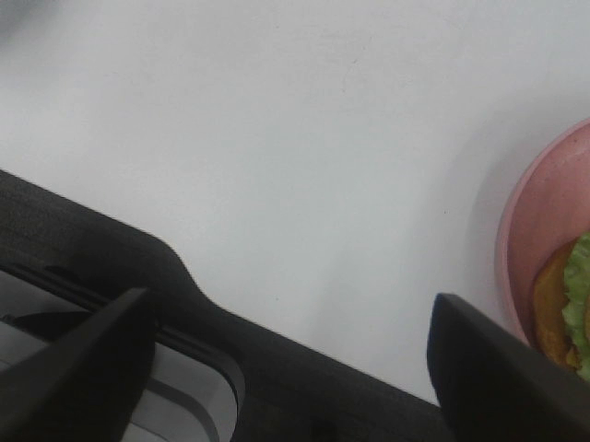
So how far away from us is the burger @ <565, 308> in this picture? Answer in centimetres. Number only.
27.8
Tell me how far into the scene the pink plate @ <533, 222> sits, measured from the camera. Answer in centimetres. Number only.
28.5
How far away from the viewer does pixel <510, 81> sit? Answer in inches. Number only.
11.8
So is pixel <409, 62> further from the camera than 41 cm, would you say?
nope
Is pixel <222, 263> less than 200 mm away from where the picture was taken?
nope
